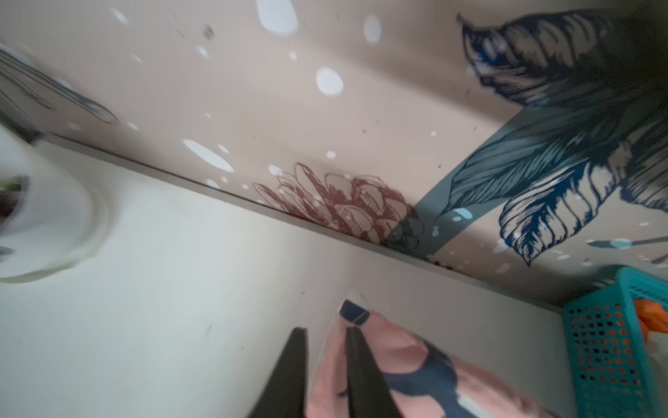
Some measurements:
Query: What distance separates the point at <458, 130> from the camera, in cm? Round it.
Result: 21 centimeters
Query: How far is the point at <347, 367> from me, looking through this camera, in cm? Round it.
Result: 8 centimeters
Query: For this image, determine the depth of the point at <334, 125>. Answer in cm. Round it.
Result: 23 centimeters
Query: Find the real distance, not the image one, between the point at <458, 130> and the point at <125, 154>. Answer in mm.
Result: 431 millimeters
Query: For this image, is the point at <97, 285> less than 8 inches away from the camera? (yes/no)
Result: no
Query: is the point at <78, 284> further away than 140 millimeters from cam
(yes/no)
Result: yes
